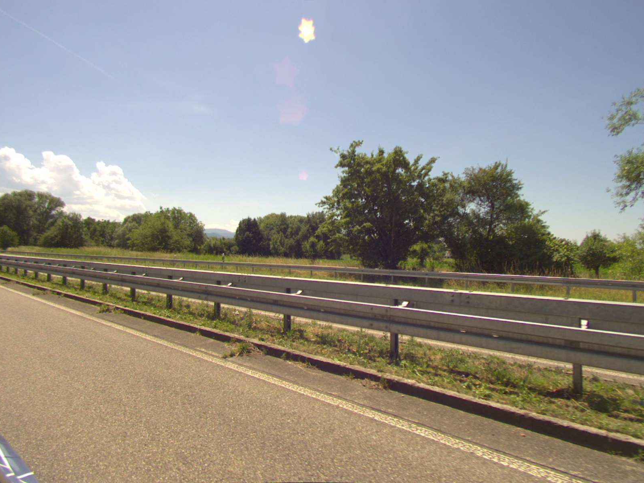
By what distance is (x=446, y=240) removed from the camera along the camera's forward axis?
22.9 metres

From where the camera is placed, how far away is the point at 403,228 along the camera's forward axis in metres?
25.1

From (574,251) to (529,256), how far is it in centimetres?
231

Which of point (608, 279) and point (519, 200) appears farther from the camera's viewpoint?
point (519, 200)

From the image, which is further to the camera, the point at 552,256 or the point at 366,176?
the point at 366,176

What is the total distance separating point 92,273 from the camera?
37.7ft

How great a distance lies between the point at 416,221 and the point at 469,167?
4.28 m

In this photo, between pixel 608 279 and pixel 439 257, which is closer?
pixel 608 279

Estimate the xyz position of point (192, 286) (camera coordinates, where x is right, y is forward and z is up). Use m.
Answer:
(-2.50, 7.70, -0.85)

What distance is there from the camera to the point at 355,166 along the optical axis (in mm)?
25252

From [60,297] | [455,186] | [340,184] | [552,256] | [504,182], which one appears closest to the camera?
[60,297]

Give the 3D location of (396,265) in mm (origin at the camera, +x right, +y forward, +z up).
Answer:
(4462, 24276, -1402)

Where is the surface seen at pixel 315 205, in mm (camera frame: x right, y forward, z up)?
(-453, 28641, 2531)

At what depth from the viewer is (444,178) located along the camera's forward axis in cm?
2293

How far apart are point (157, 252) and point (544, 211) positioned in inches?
1567

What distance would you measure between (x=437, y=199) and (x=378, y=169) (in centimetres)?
369

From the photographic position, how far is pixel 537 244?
2144 cm

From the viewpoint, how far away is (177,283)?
8084 millimetres

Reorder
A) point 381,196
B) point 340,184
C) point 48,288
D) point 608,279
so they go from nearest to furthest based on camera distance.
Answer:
point 48,288 → point 608,279 → point 381,196 → point 340,184

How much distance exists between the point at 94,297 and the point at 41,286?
14.9ft

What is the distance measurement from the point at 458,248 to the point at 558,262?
506 centimetres

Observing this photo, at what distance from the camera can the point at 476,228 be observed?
821 inches

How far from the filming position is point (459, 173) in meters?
22.2
